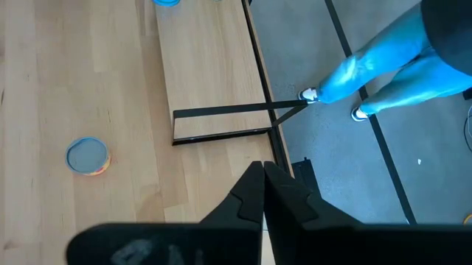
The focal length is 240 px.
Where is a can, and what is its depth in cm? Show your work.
Position in the image: (87, 154)
Edges: (88, 137), (88, 175)
Apparent span = 175 - 137 = 38 px
True span: about 6.5 cm
Depth = focal length * true span / apparent span = 240 * 6.5 / 38 = 41.1 cm
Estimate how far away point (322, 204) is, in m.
0.065
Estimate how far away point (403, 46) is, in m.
1.000
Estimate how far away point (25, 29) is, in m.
0.455
